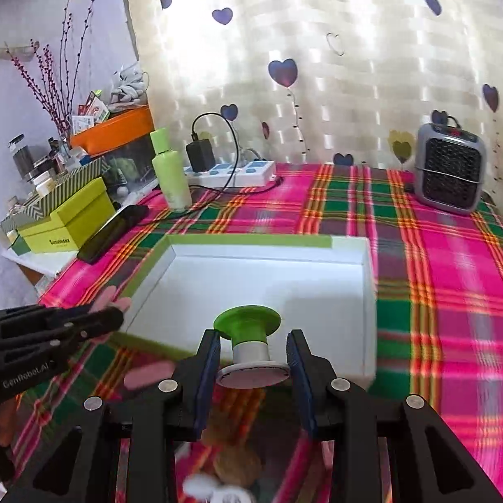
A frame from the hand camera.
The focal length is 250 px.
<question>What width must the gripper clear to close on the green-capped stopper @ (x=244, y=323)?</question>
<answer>16 mm</answer>
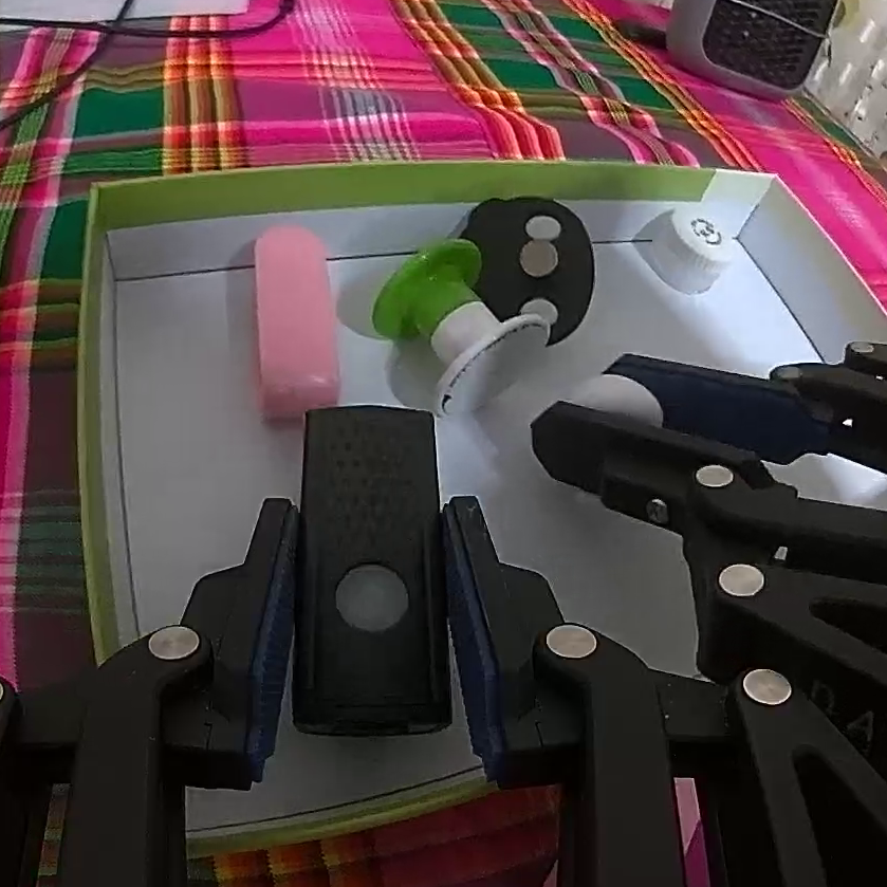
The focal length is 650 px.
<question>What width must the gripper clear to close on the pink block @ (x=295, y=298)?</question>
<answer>18 mm</answer>
